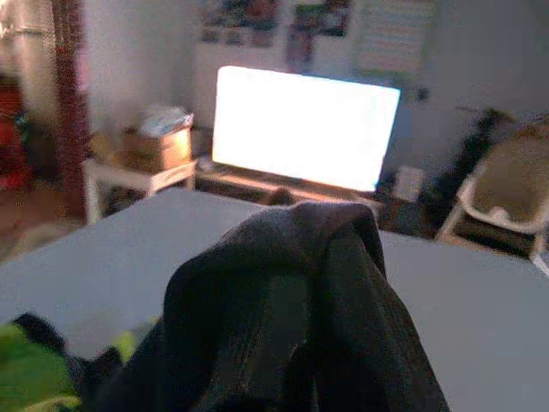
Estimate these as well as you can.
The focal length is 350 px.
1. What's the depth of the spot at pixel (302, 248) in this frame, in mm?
Around 72 mm
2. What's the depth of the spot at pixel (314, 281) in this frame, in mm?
Around 69 mm
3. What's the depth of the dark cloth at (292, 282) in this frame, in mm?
Around 66 mm
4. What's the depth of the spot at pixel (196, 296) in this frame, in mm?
Around 71 mm
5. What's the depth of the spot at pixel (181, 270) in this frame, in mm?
Around 74 mm
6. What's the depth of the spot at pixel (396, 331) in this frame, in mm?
Around 61 mm
